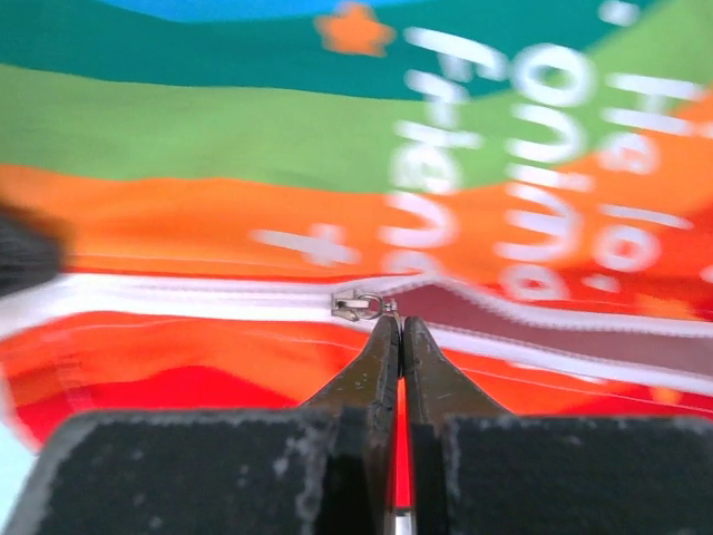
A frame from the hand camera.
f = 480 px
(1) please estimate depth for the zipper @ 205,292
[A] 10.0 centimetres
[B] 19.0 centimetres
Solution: B
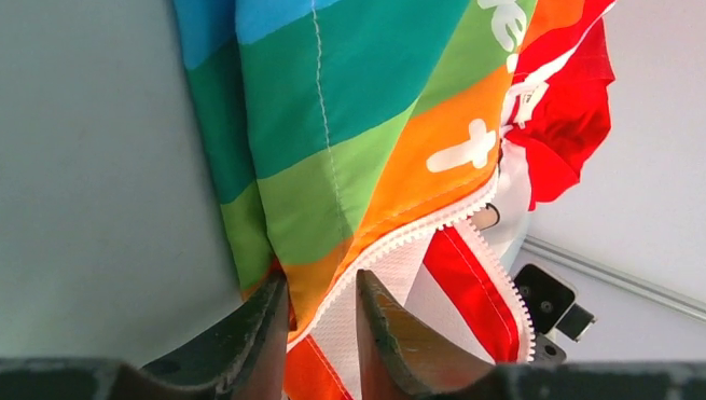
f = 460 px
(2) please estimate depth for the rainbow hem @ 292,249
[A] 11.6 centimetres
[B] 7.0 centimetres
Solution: A
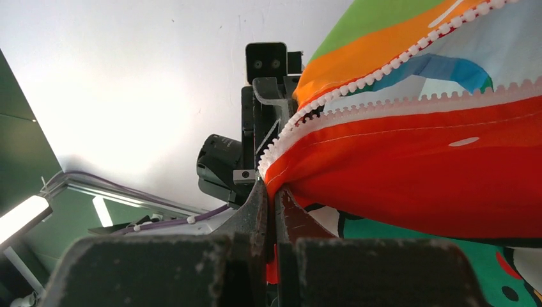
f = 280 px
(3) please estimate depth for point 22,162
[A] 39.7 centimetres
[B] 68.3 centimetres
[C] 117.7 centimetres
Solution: C
